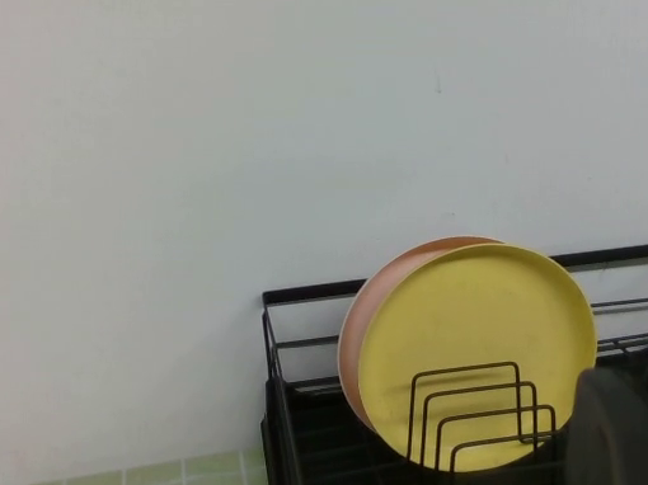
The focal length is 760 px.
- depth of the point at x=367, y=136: 24.7 in
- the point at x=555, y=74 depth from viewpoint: 25.1 in
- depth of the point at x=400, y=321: 23.3 in
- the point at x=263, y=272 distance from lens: 25.7 in
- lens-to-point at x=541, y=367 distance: 24.4 in
